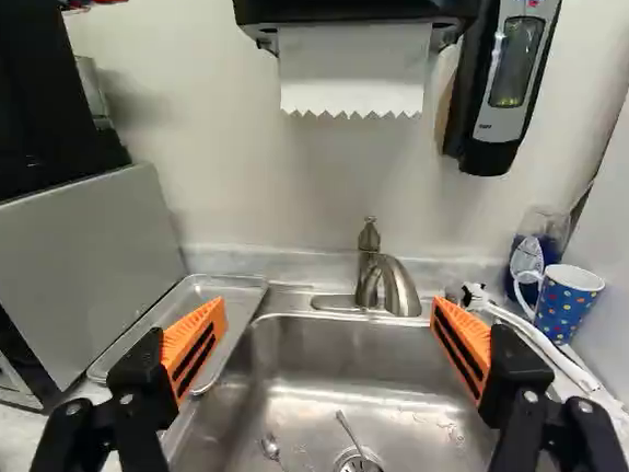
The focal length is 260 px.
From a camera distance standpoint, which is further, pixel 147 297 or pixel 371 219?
pixel 147 297

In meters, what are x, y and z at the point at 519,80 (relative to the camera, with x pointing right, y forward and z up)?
(0.323, 0.395, 0.245)

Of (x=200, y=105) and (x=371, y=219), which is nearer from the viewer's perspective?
(x=371, y=219)

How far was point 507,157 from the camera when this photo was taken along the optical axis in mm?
445

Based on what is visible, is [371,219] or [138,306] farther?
[138,306]

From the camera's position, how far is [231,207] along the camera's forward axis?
0.68m

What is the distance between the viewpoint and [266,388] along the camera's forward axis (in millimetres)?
615

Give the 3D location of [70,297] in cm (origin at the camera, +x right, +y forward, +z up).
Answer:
(-38.6, 41.8, -9.7)

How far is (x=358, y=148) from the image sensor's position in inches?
22.55

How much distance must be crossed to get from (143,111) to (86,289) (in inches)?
16.05

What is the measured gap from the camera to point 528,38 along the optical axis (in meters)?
0.37

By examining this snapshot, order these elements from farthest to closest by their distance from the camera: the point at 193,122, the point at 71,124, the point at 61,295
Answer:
the point at 193,122, the point at 71,124, the point at 61,295

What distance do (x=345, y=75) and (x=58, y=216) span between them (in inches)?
18.37

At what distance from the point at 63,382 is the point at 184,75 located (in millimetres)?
603

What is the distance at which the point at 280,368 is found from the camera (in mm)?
630

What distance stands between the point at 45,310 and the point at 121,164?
29.9 cm

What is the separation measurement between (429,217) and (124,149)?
683 mm

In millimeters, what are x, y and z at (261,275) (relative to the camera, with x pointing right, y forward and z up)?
(-142, 715, -109)

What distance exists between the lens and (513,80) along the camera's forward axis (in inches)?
15.62

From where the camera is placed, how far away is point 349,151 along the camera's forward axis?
57.8cm

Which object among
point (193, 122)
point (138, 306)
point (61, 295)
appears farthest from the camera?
point (193, 122)

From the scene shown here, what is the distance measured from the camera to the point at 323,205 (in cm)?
63.9

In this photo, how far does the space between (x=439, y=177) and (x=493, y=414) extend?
21.48 inches
